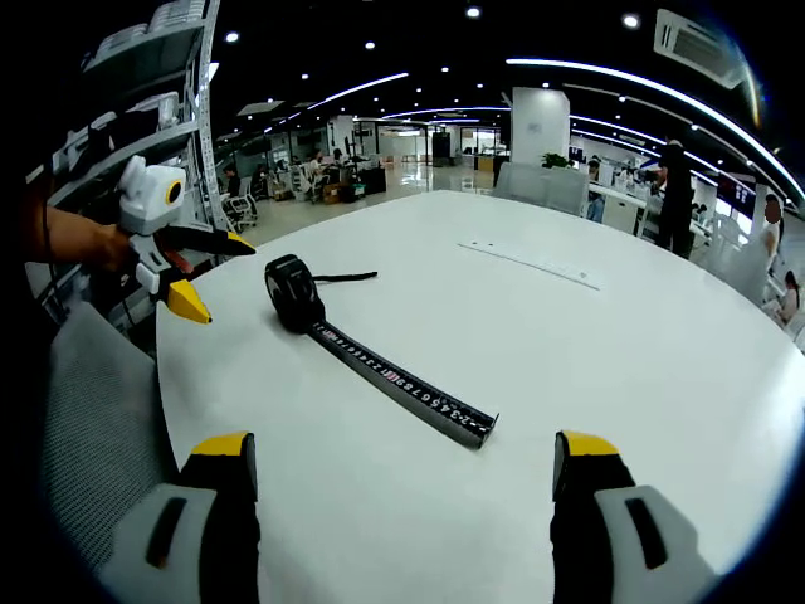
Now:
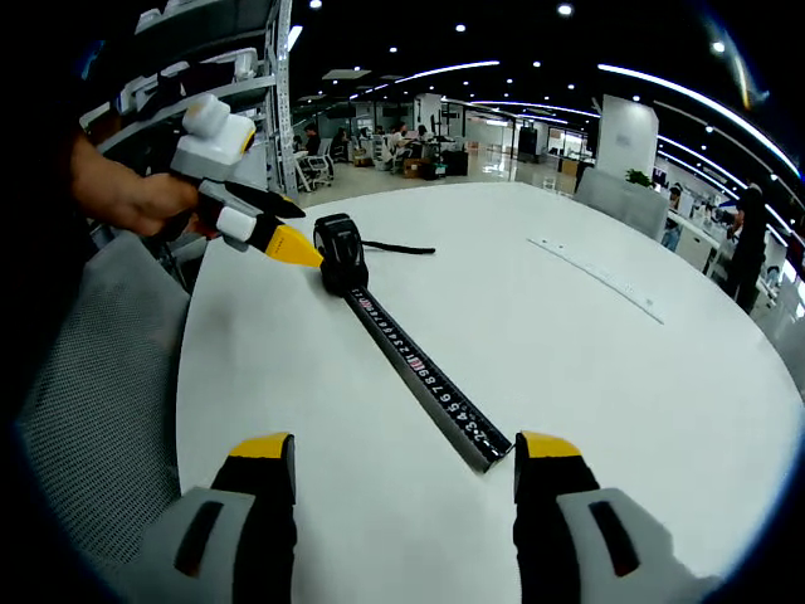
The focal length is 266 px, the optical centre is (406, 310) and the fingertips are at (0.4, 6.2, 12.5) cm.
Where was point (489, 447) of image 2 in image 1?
[476, 426]
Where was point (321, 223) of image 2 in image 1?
[272, 267]
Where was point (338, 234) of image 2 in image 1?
[291, 275]
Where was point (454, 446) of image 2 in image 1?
[445, 433]
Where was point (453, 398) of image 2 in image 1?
[432, 396]
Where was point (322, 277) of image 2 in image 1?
[280, 319]
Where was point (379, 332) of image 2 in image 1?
[349, 357]
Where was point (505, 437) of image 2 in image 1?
[487, 415]
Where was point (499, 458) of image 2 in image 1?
[488, 432]
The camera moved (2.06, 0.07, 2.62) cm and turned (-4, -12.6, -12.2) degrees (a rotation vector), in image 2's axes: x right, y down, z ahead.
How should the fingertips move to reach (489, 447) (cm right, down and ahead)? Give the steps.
Same point in image 1: (476, 426)
Lens distortion: too large to triangulate
Depth by eye ~ 15.5 cm
Right of the camera ~ 5.6 cm
Down from the camera ~ 9.1 cm
From the fingertips = (right, down, depth) - fingertips = (5.6, 9.1, 15.5) - (0.4, 6.2, 12.5) = (5.2, 2.9, 3.0) cm
Would closing now pinch that exact spot? no
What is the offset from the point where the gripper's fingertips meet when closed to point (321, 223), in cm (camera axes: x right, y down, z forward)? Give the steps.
Same point in image 1: (272, 267)
Lens distortion: too large to triangulate
Depth by eye ~ 29.0 cm
Right of the camera ~ -10.0 cm
Down from the camera ~ -10.3 cm
From the fingertips = (right, down, depth) - fingertips = (-10.0, -10.3, 29.0) - (0.4, 6.2, 12.5) = (-10.4, -16.5, 16.5) cm
Would closing now pinch that exact spot? no
